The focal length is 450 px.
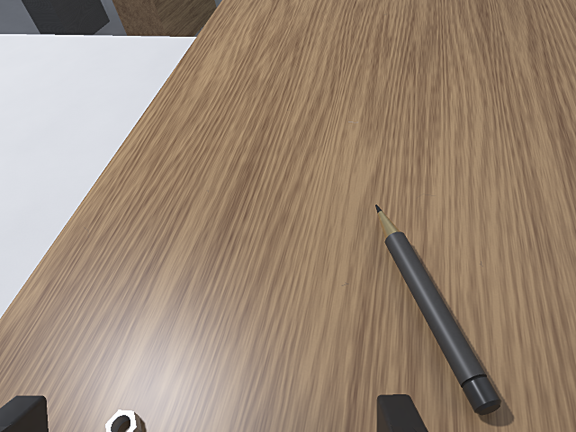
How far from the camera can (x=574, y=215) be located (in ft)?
0.599

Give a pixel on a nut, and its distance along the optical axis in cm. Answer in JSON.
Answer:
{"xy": [121, 418], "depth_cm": 15.2}

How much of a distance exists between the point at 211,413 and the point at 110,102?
231 millimetres

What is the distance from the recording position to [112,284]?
196 mm

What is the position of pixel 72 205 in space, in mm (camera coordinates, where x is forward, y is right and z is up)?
(238, -113, 5)

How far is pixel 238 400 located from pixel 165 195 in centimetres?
11.6

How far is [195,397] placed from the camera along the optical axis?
0.156 meters

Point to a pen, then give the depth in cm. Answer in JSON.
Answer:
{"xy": [440, 321], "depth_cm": 15.2}

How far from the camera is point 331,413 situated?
14.5cm

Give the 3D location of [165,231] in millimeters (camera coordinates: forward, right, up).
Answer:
(213, -58, -7)

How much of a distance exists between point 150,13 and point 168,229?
2.142 metres

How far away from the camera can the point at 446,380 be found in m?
0.147

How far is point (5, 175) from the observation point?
266 mm

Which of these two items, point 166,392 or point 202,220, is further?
point 202,220

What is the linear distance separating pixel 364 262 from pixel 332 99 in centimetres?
12.0

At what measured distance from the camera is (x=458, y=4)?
32.2 centimetres

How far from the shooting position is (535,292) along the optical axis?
0.163 meters

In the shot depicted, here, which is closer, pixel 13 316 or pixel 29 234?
pixel 13 316

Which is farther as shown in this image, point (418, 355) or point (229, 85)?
point (229, 85)
